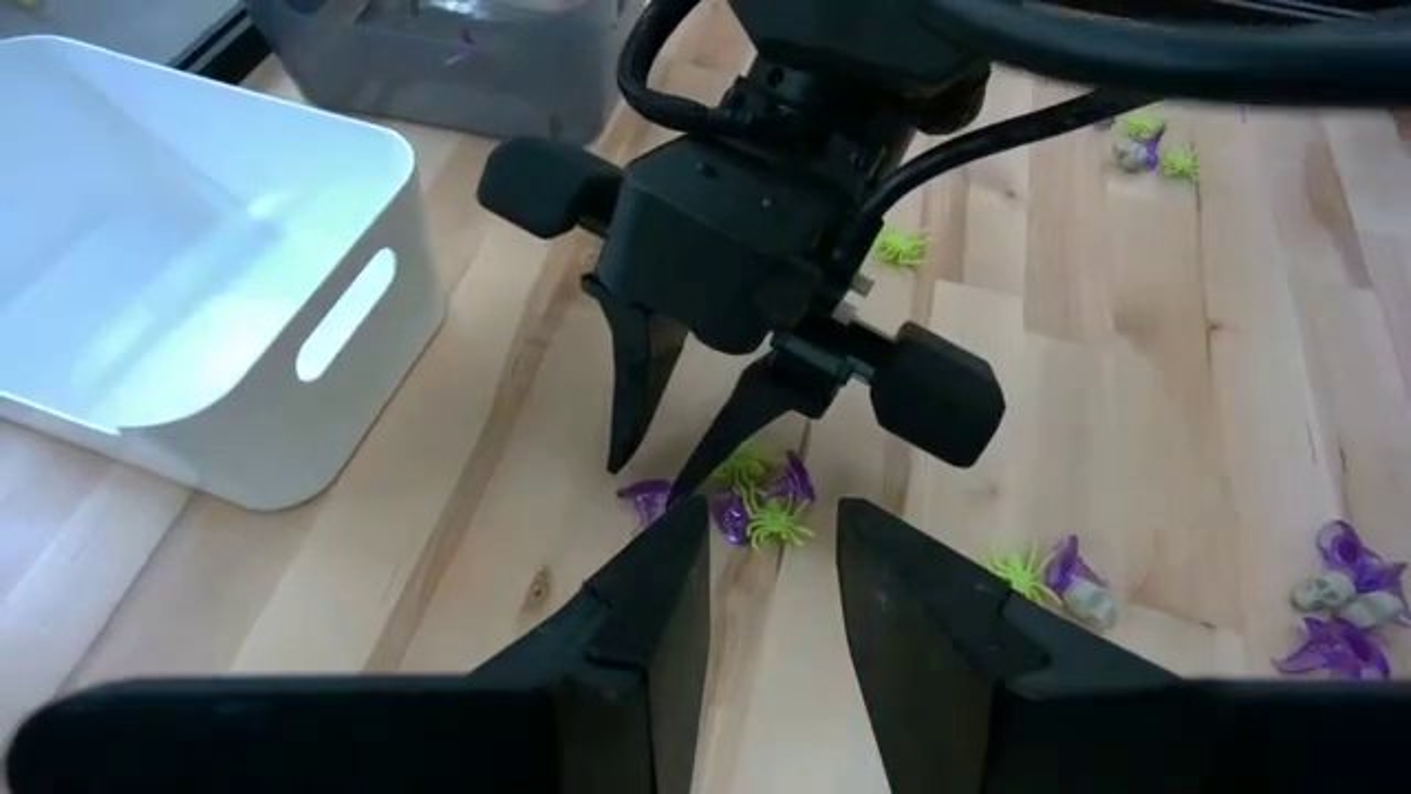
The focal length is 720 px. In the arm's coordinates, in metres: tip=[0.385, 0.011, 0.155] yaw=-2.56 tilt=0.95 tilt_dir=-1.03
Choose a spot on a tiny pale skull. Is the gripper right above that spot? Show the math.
Tiny pale skull: at (1326, 592)
Going straight down, the gripper lands at: (714, 726)
Gap right in the picture ≈ 0.235 m
Gap up in the picture ≈ 0.048 m
Picture right, in the arm's axes = (cos(yaw), sin(yaw)) = (cos(-2.56), sin(-2.56)) = (-0.836, -0.549)
Picture up, in the arm's axes = (-sin(yaw), cos(yaw)) = (0.549, -0.836)
Move = gap right × picture right + gap up × picture up = 0.235 × (-0.836, -0.549) + 0.048 × (0.549, -0.836) = (-0.170, -0.169) m
Target = tip + move = (0.385, 0.011) + (-0.170, -0.169) = (0.215, -0.158) m
Length of the move = √((-0.170)² + (-0.169)²) = 0.240 m
Lined up (within 0.02 m)? 0.240 ≥ 0.02, so no
